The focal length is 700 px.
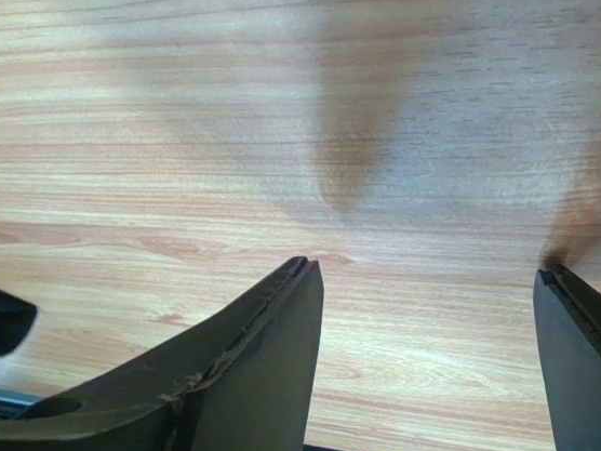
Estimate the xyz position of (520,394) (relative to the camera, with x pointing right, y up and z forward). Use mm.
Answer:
(74, -57, 227)

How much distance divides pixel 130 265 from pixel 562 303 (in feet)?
0.470

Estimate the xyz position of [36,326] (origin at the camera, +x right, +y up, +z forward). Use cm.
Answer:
(-11.6, -4.5, 34.1)

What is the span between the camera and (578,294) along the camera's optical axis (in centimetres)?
11.3

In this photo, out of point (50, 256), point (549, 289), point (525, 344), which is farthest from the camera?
point (50, 256)

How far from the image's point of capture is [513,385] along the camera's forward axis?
0.221 metres

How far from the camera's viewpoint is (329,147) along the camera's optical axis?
0.418ft

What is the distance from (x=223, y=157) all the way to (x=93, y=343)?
219 millimetres

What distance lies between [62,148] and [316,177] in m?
0.060

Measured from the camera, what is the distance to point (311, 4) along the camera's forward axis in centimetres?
9.6

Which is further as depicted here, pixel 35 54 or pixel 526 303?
pixel 526 303

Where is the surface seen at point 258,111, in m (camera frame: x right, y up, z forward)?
(-0.007, 0.020, 0.124)

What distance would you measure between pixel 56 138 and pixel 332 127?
68 millimetres

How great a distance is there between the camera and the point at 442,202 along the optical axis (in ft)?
0.431

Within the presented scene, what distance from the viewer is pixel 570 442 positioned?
10.9 cm

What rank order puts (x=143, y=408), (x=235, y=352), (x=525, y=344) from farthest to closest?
(x=525, y=344) > (x=235, y=352) > (x=143, y=408)

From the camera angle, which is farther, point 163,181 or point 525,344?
point 525,344

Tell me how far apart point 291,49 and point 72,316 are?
0.739 feet

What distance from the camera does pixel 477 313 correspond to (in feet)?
0.576

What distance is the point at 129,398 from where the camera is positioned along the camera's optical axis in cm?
8.4

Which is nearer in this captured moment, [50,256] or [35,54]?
[35,54]

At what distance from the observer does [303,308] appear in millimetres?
137
